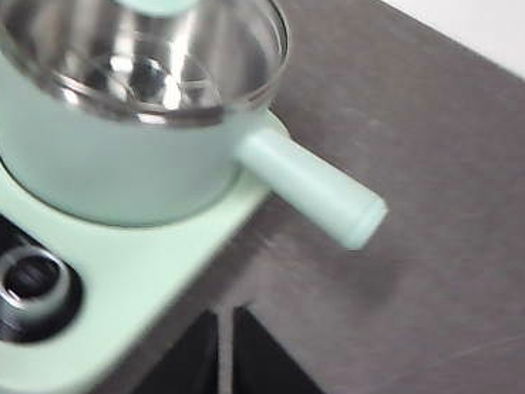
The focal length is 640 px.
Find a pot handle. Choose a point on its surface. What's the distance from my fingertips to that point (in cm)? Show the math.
Where the fingertips would meet: pixel (227, 330), depth ≈ 12.3 cm
Pot handle: pixel (313, 189), depth ≈ 32.4 cm
Forward = object depth - fingertip depth = 32.4 - 12.3 = 20.1 cm
Right of the fingertips ≈ 4.5 cm
Down from the fingertips ≈ -2.3 cm
Straight-line distance = √(forward² + right² + down²) = √(20.1² + 4.5² + (-2.3)²) = 20.7 cm
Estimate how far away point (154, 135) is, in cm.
29.9
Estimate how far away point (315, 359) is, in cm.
39.3
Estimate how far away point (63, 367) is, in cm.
29.3
